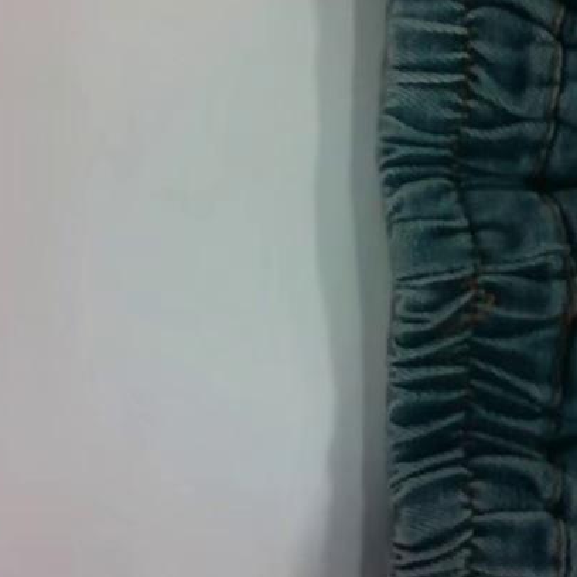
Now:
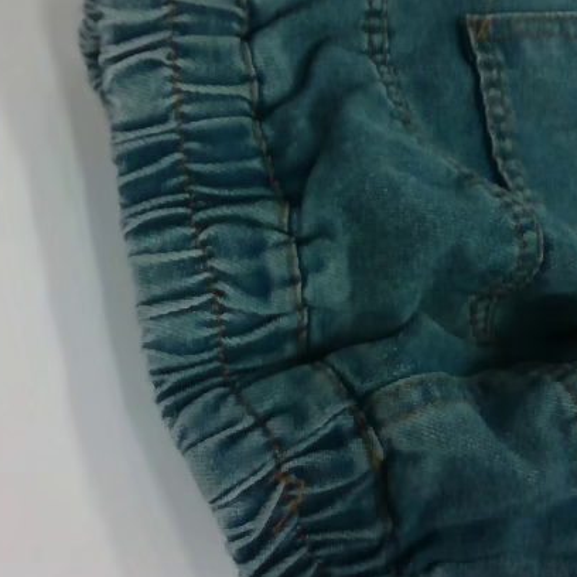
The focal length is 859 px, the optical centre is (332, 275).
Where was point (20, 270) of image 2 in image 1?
[296, 19]
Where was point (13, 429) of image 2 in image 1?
[273, 176]
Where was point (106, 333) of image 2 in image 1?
[365, 104]
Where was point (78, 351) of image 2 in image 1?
[338, 115]
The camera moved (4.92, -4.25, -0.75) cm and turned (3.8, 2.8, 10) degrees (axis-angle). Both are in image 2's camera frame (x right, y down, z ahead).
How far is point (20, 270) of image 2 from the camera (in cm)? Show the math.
In image 1: (296, 19)
Lens distortion: small
With the camera's turn undone = (296, 19) rotated by (-3.8, -2.8, -10) degrees = (216, 92)
Parallax in x = 216 - 20 = 196 px
Pixels from centre = 216 - 332 = -116 px
Depth = (focal length * move right - pixels from centre * move ahead) / parallax = (859 * 4.92 - (-116) * (-0.75)) / 196 = (4226.28 - 87) / 196 = 4139.28 / 196 = 21.1 cm
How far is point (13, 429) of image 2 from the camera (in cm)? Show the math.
In image 1: (273, 176)
Lens distortion: small
With the camera's turn undone = (273, 176) rotated by (-3.8, -2.8, -10) degrees = (220, 248)
Parallax in x = 220 - 13 = 207 px
Pixels from centre = 220 - 332 = -112 px
Depth = (focal length * move right - pixels from centre * move ahead) / parallax = (859 * 4.92 - (-112) * (-0.75)) / 207 = (4226.28 - 84) / 207 = 4142.28 / 207 = 20.0 cm
